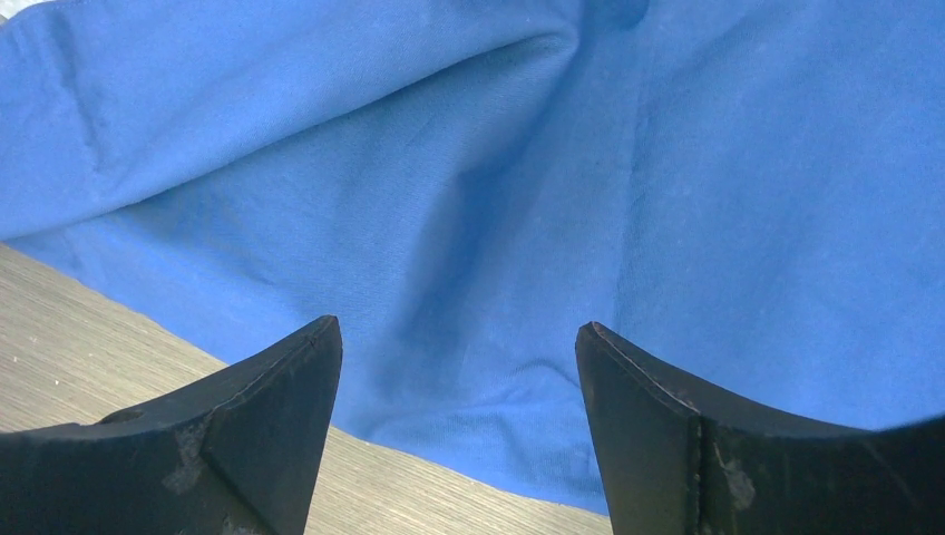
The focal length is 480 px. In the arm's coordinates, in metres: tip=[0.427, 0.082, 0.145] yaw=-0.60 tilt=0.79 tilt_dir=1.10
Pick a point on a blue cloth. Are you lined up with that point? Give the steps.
Blue cloth: at (582, 151)
Where the gripper would land if lowered vertically: (489, 284)
Offset right in the image ≈ 0.050 m
Offset up in the image ≈ 0.073 m
Image right, in the arm's axes = (cos(yaw), sin(yaw)) = (cos(-0.60), sin(-0.60)) = (0.825, -0.565)
Image up, in the arm's axes = (-sin(yaw), cos(yaw)) = (0.565, 0.825)
Move = offset right × image right + offset up × image up = 0.050 × (0.825, -0.565) + 0.073 × (0.565, 0.825) = (0.082, 0.032) m
Target = tip + move = (0.427, 0.082) + (0.082, 0.032) = (0.509, 0.114) m
Distance to move = √(0.082² + 0.032²) = 0.088 m
Lined up (within 0.02 m)? 0.088 ≥ 0.02, so no
